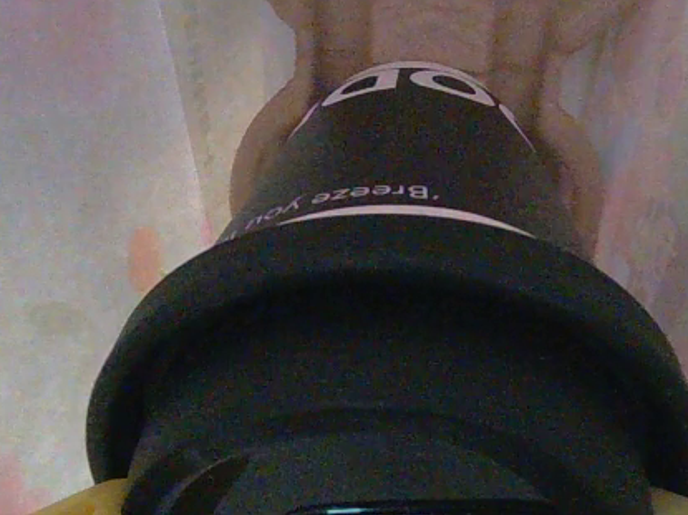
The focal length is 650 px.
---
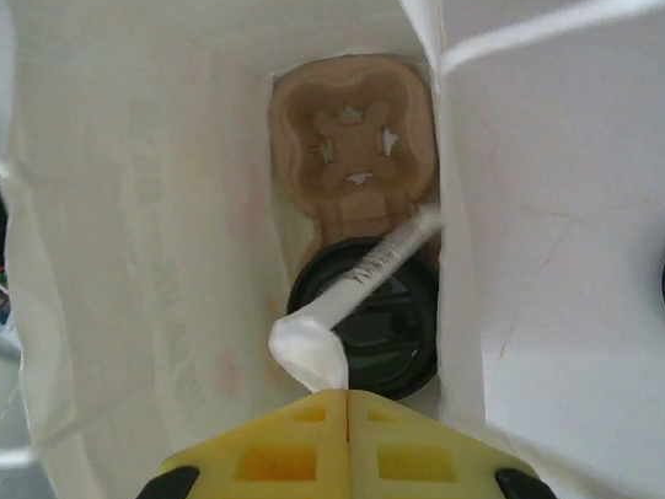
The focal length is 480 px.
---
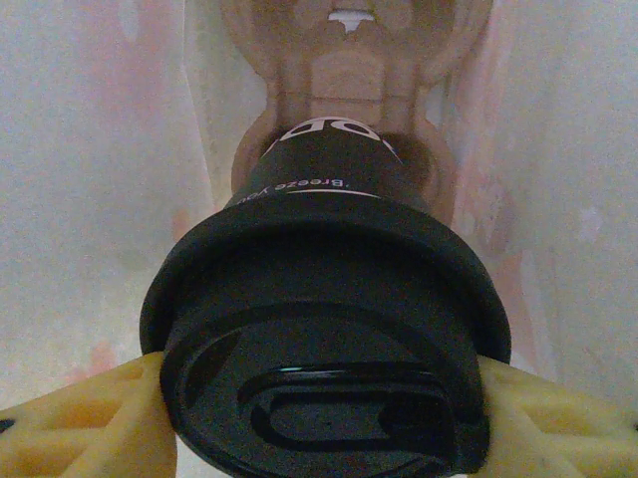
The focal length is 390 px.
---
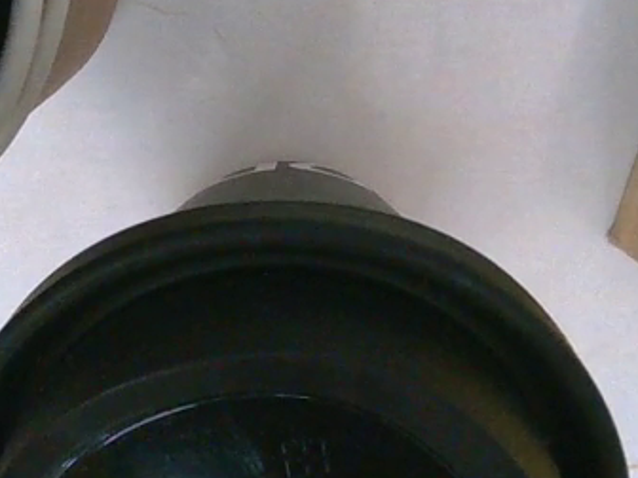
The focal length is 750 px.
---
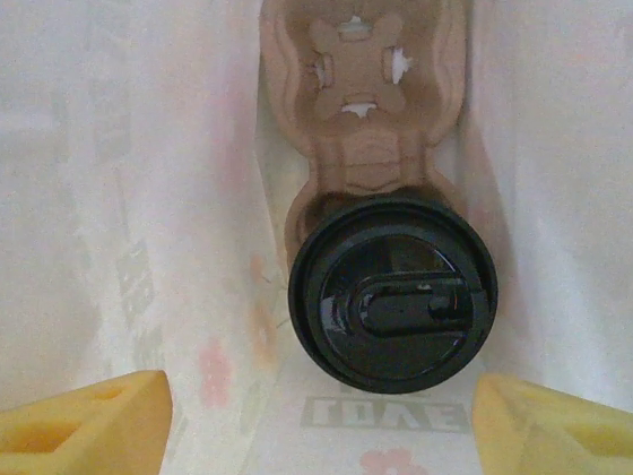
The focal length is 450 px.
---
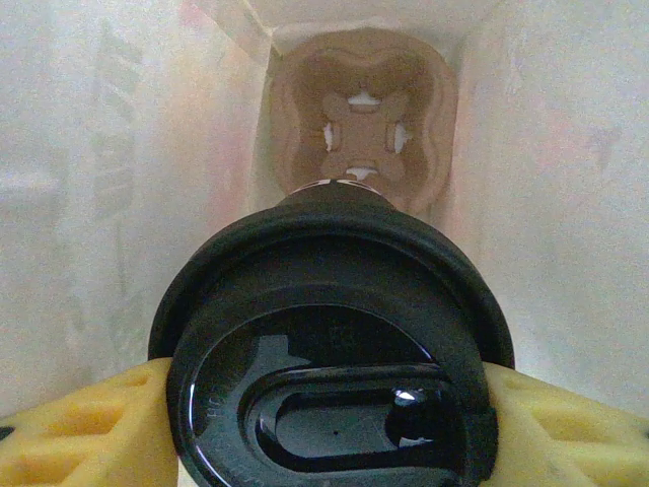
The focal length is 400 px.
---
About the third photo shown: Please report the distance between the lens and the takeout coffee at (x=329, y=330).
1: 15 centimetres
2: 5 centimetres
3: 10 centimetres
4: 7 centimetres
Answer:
4
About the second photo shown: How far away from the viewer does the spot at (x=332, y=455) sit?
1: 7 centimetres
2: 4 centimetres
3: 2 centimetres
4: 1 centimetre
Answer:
1
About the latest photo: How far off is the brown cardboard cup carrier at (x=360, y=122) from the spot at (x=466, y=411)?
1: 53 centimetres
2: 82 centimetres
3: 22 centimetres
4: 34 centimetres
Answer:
3
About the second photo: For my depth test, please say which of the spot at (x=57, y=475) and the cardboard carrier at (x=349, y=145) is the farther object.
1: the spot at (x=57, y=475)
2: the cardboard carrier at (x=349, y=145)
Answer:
2
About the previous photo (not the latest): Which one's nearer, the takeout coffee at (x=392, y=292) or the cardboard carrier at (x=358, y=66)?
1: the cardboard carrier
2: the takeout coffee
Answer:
2
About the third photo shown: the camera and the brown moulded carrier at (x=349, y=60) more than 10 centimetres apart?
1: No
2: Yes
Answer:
2
